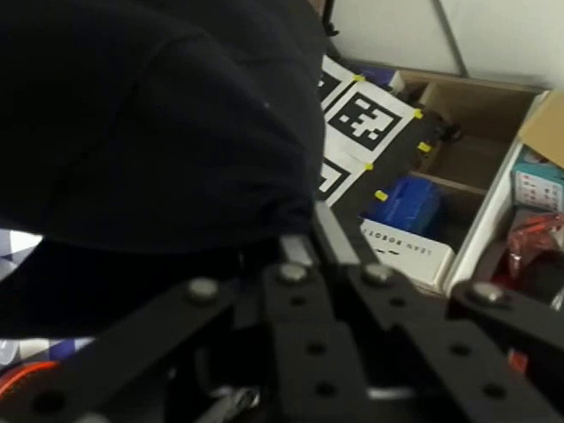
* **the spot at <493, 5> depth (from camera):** 1550 mm
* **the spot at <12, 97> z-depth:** 147 mm
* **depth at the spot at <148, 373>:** 99 mm
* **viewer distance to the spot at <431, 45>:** 1837 mm
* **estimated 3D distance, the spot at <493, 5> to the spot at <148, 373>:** 1619 mm
